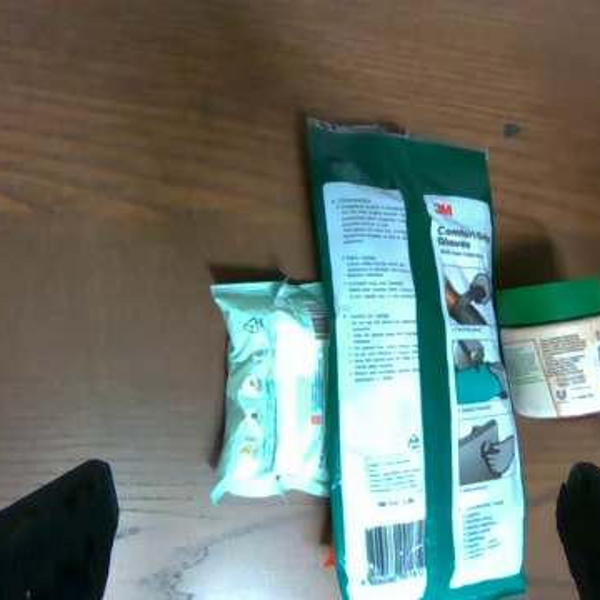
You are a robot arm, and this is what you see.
If you walked around to the far side and faced the camera, would the barcode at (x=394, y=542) be on your right or left relative to the pale mint wipes pack at (x=272, y=460)?
Answer:
Left.
In a mirrored copy of this image, which would be further left, the barcode or the pale mint wipes pack at (x=272, y=460)?
Answer:
The barcode.
Splitting the image down the middle, would the right piece hold less or more of the long green pack at (x=427, y=499) than the left piece?
Answer:
More.
Suppose the long green pack at (x=427, y=499) and a cup placed at the exact middle of the image trade positions. Which way does the cup travel, left or right?
Answer:
Right.
